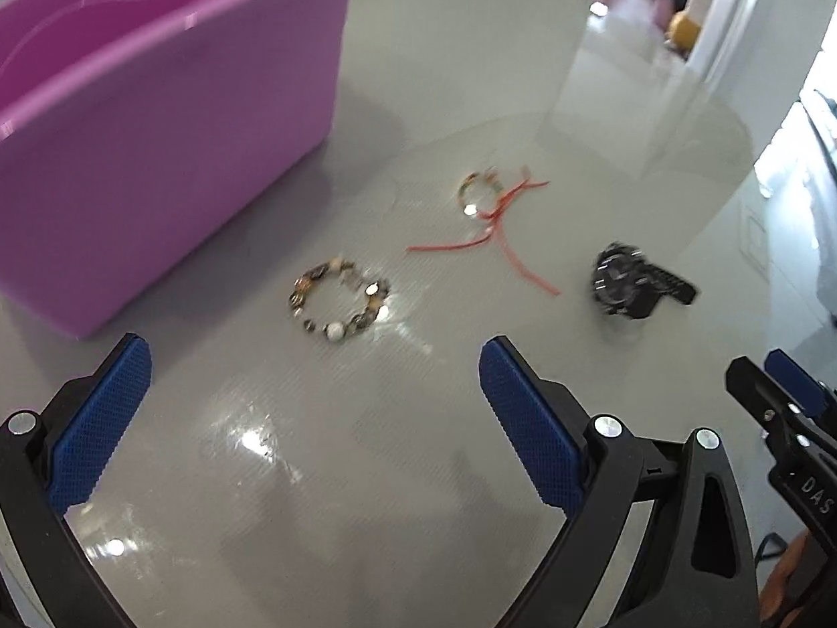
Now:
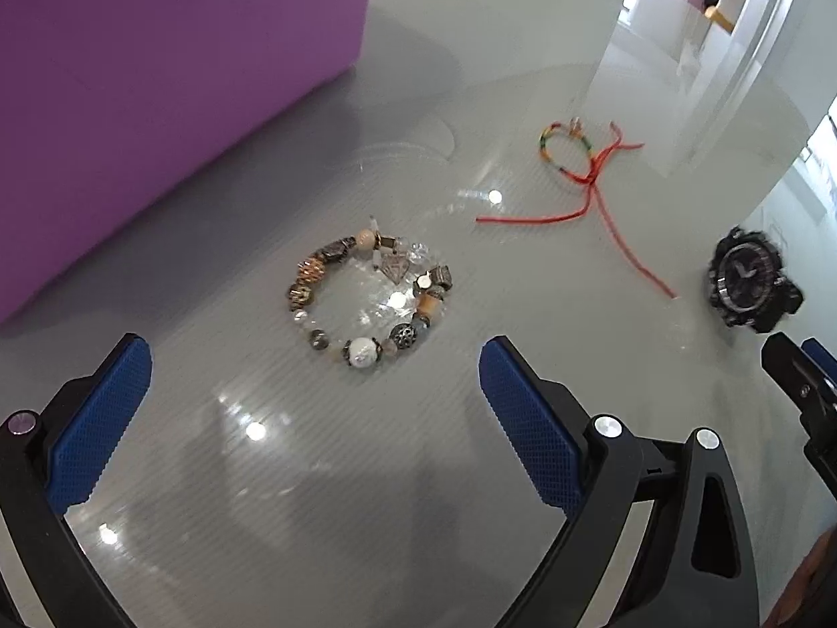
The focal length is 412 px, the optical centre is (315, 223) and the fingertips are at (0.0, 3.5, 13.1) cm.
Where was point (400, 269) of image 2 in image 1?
[357, 282]
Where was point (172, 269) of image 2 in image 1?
[211, 291]
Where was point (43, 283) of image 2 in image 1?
[121, 303]
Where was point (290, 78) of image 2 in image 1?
[283, 157]
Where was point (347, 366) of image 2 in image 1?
[325, 341]
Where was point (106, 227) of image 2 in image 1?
[165, 266]
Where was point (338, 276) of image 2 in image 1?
[319, 288]
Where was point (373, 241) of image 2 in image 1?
[339, 265]
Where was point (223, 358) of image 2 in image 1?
[239, 352]
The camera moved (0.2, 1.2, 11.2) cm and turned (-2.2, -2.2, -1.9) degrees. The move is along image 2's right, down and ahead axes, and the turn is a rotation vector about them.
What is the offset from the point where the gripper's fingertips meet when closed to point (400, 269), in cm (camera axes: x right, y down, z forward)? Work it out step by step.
Match in image 1: (357, 282)
Lens distortion: too large to triangulate
Estimated depth ≈ 17.2 cm
Right of the camera = (x − centre x) × depth ÷ focal length = (400 − 315) × 17.2 ÷ 412 = 3.5 cm
Down from the camera = (y − centre y) × depth ÷ focal length = (269 − 223) × 17.2 ÷ 412 = 1.9 cm
Offset = (right, down, depth) − fingertips = (3.5, 1.9, 17.2) − (0.0, 3.5, 13.1) = (3.5, -1.6, 4.1) cm
Would closing now pinch that exact spot? no
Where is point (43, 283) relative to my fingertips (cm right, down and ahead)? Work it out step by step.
Match in image 1: (121, 303)
Lens distortion: too large to triangulate
Estimated depth ≈ 16.2 cm
Right of the camera ≈ -12.9 cm
Down from the camera ≈ 2.8 cm
Offset = (right, down, depth) − fingertips = (-12.9, 2.8, 16.2) − (0.0, 3.5, 13.1) = (-12.9, -0.7, 3.1) cm
Would closing now pinch that exact spot? no
